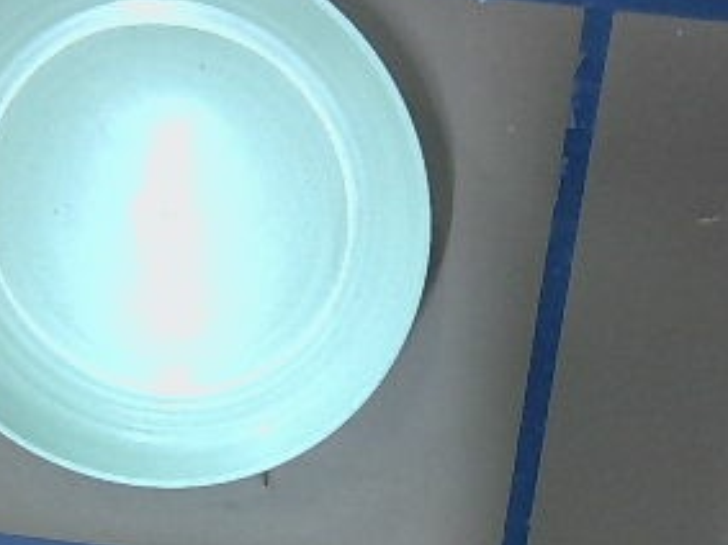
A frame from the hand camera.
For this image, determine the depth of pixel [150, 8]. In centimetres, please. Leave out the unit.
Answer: 42.4
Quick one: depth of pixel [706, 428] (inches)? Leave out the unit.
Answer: 17.9
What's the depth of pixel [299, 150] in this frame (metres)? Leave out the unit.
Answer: 0.435
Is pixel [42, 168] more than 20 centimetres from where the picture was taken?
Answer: yep
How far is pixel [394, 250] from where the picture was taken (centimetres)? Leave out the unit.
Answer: 42.8
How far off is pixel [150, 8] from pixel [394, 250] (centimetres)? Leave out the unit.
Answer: 11.8
